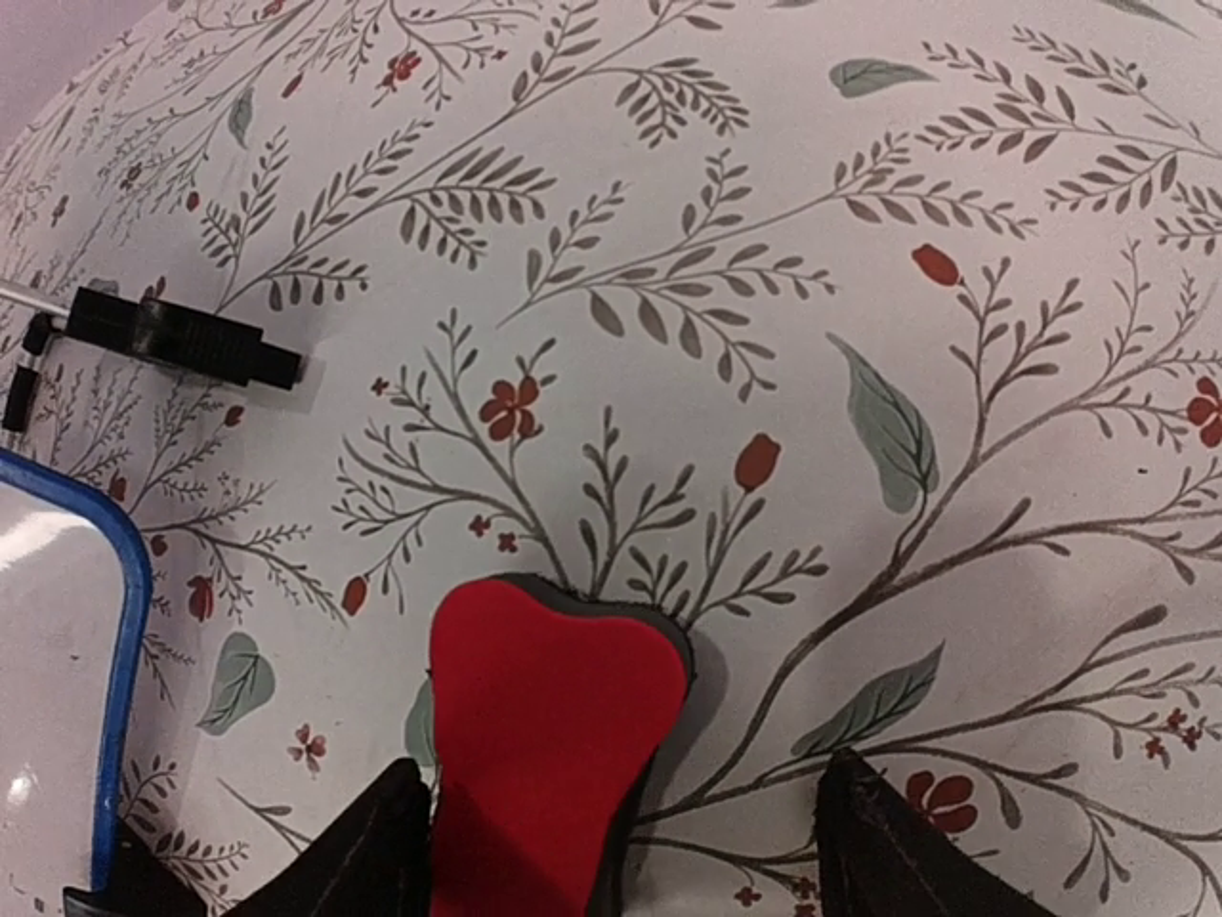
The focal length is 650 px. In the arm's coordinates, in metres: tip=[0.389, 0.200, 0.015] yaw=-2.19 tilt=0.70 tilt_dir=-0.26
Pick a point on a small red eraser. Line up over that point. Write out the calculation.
Small red eraser: pixel (543, 747)
Where the gripper would land: (622, 788)
Offset right in the image ≈ -0.009 m
Offset up in the image ≈ 0.008 m
Image right, in the arm's axes = (cos(yaw), sin(yaw)) = (cos(-2.19), sin(-2.19)) = (-0.580, -0.814)
Image up, in the arm's axes = (-sin(yaw), cos(yaw)) = (0.814, -0.580)
Move = offset right · image right + offset up · image up = -0.009 · (-0.580, -0.814) + 0.008 · (0.814, -0.580) = (0.012, 0.003) m
New position = tip + move = (0.389, 0.200) + (0.012, 0.003) = (0.401, 0.203) m
Distance to move = √(0.012² + 0.003²) = 0.012 m
Lined up before the move (within 0.02 m)? 0.012 < 0.02, so yes
